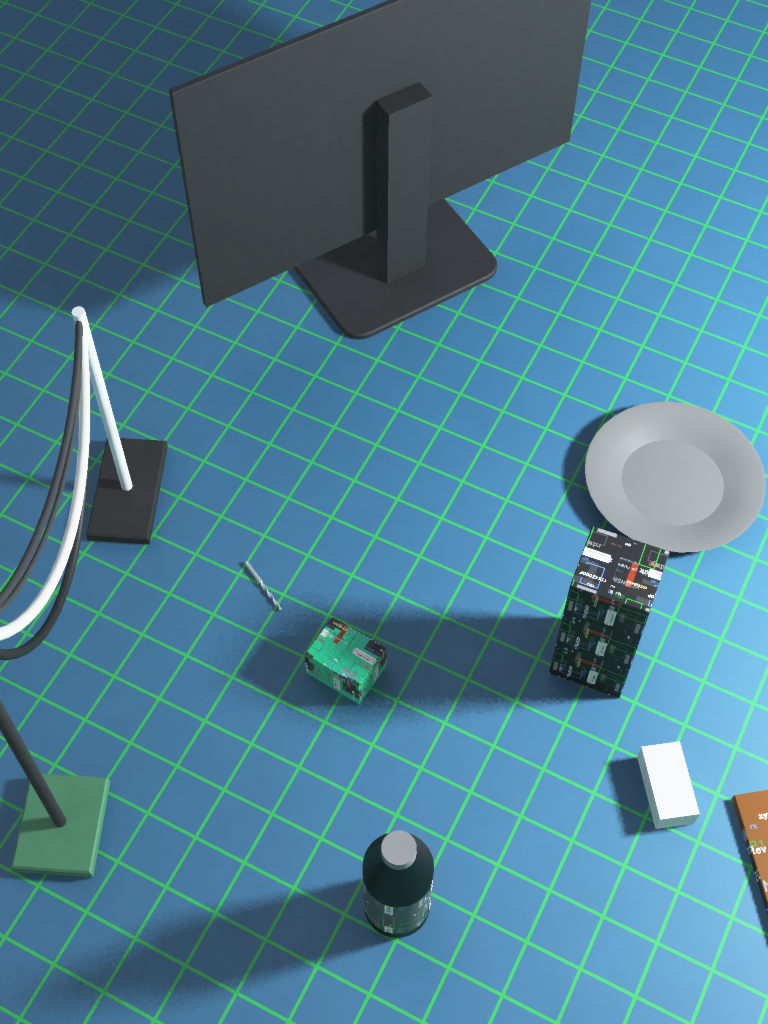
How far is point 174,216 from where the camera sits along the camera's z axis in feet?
5.907

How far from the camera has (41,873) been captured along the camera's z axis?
1.352 m

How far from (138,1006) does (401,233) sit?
899mm

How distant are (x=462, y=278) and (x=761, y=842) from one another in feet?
2.486

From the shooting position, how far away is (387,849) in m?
1.198

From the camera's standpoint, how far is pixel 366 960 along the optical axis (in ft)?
4.309

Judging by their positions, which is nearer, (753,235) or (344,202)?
(344,202)

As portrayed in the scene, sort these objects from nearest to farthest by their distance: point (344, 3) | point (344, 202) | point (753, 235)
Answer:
point (344, 202)
point (753, 235)
point (344, 3)

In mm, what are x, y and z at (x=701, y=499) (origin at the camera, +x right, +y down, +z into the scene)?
(353, -14, 1575)

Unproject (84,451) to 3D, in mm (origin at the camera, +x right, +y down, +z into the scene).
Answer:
(-288, -58, 1361)

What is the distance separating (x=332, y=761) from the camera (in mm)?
1416

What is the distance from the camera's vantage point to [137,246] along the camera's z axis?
1773 mm

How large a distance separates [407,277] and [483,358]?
0.148 meters

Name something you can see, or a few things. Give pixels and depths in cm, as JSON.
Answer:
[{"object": "bottle", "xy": [397, 884], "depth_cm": 121.6}, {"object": "box", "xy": [607, 610], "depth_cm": 131.7}]

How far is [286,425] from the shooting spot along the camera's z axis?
1.631m

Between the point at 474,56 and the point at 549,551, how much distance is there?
1.792 feet

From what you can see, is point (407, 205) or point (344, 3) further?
point (344, 3)

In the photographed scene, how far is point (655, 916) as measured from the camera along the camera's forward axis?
4.382ft
